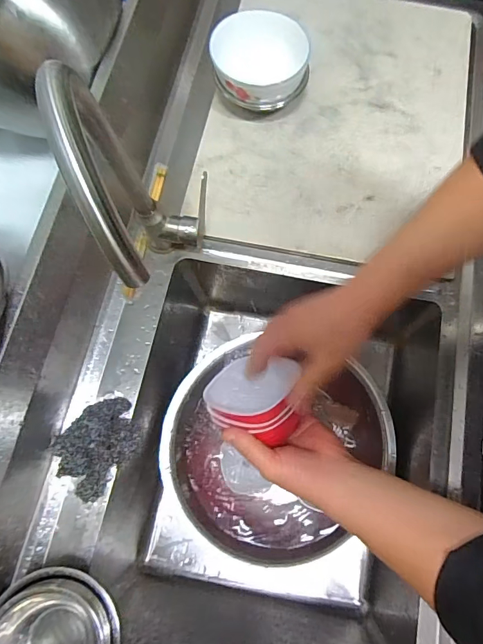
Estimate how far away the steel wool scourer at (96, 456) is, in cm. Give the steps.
Edge pixels: (56, 475), (130, 402)
Real span ≈ 13.3 cm
Span in the image = √((130 - 56)² + (475 - 402)²) = 104 px
Focal length ≈ 400 px
Depth = focal length × real span / span in the image = 400 × 13.3 / 104 = 51.2 cm
